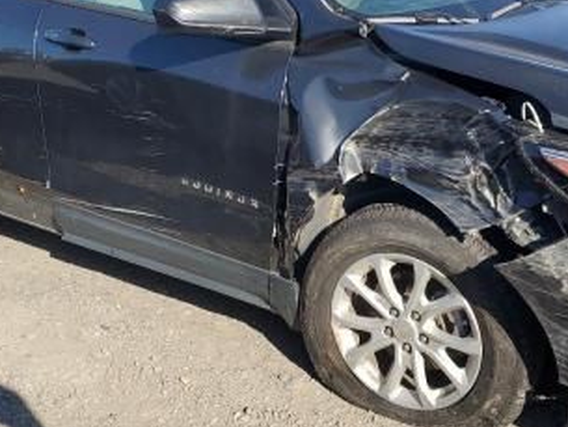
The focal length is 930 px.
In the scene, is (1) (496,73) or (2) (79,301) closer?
(1) (496,73)

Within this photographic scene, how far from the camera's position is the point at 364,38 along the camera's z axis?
300cm

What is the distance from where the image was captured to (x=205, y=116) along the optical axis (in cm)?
322

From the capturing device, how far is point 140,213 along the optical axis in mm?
3574

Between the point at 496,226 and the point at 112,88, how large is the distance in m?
1.55

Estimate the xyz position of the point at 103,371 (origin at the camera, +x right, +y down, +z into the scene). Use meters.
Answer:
(-0.68, 0.60, 3.56)

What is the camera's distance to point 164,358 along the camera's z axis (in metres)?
3.64

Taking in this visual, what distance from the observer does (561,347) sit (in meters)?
2.65

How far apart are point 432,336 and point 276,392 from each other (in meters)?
0.72

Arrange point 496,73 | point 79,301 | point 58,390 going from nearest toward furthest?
point 496,73 < point 58,390 < point 79,301

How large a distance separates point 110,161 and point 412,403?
4.77ft

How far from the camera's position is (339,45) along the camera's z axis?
119 inches

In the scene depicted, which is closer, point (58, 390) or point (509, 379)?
point (509, 379)

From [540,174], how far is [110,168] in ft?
5.63

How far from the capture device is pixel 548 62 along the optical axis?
2787mm

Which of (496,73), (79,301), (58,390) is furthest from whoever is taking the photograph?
(79,301)

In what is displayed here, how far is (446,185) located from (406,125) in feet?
0.82

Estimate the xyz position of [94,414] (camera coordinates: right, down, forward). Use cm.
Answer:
(-66, 70, 328)

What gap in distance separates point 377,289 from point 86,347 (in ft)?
4.33

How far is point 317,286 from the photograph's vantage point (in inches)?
123

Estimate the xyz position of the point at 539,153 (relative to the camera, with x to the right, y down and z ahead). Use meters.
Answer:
(0.72, -0.17, 2.59)

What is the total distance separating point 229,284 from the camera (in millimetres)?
3419
